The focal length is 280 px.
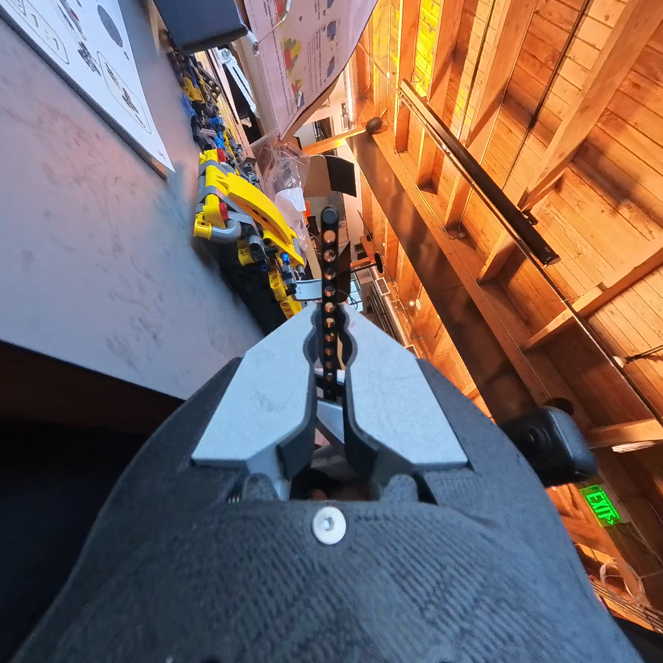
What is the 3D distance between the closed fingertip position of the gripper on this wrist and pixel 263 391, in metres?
0.080

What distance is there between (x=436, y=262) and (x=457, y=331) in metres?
1.312

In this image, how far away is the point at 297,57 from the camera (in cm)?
50.8

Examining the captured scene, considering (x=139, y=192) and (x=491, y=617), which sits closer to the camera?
(x=491, y=617)

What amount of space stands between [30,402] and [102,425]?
25 mm

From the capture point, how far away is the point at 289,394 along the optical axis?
0.081 m

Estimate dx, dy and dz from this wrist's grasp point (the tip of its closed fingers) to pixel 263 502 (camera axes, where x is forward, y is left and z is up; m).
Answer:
(-0.099, 0.013, -0.048)

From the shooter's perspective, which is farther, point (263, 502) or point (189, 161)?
point (189, 161)

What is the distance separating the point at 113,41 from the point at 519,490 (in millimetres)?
229

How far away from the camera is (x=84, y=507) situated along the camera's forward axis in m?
0.074

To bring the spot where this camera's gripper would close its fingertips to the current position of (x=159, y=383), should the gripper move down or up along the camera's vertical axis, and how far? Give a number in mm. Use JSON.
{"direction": "down", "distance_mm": 31}

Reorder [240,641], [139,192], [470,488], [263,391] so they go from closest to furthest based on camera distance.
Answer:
[240,641]
[470,488]
[263,391]
[139,192]

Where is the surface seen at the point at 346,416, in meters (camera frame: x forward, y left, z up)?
(0.079, -0.004, -0.024)

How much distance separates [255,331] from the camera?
8.52 inches

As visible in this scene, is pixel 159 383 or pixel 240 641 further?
pixel 159 383

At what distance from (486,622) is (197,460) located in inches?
2.36

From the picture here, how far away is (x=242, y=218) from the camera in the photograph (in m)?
0.160

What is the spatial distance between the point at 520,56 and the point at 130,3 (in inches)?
174.40

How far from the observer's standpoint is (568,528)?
13.568 ft

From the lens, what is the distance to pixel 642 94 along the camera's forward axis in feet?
6.903

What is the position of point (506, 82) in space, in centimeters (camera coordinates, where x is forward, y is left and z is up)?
(315.8, -198.2, 282.9)

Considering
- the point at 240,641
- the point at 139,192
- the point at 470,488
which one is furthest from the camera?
the point at 139,192

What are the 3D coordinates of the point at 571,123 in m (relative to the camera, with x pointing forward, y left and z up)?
(2.392, -2.065, 1.792)

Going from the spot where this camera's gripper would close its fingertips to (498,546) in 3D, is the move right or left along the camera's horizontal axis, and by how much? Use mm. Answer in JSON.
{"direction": "right", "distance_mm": 29}

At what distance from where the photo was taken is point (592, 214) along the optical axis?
9.004 ft

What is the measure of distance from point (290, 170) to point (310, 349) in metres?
0.561

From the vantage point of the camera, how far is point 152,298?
9.8 cm
